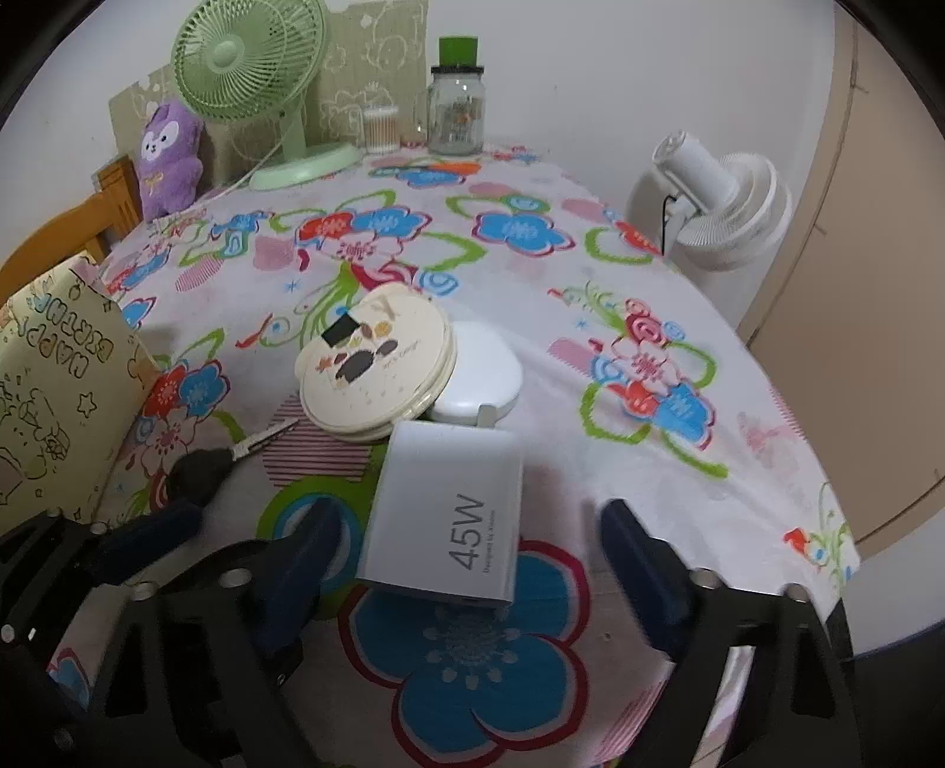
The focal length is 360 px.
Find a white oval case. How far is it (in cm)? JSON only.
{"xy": [481, 378], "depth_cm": 14.3}
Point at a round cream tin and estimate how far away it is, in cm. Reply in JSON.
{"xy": [374, 367], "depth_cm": 14.2}
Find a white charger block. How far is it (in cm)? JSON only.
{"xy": [446, 510], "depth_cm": 10.4}
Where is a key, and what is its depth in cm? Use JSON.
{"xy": [215, 463], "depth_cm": 13.2}
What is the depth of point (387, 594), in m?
0.110
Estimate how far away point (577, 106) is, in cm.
47.5
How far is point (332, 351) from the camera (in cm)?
15.7
